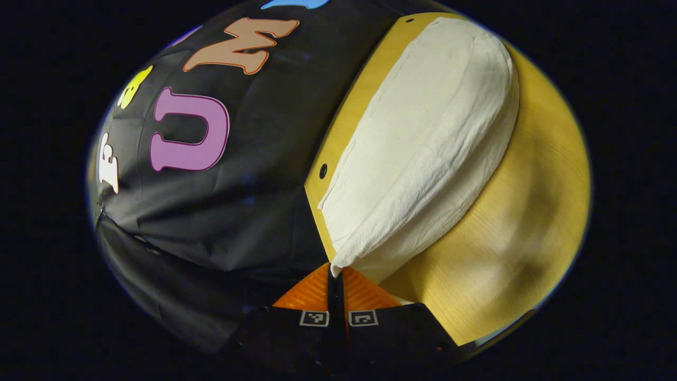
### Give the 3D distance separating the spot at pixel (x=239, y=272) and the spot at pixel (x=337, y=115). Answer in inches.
About 31.2in apart.

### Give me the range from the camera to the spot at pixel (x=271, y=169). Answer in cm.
53.5cm from the camera.

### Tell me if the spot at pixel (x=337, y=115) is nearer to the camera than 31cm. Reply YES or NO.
NO.

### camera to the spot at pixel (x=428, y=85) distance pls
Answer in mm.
It's 204mm away.

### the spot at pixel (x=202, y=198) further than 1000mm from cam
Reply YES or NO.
NO.

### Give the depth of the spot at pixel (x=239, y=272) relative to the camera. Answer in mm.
The depth is 544mm.

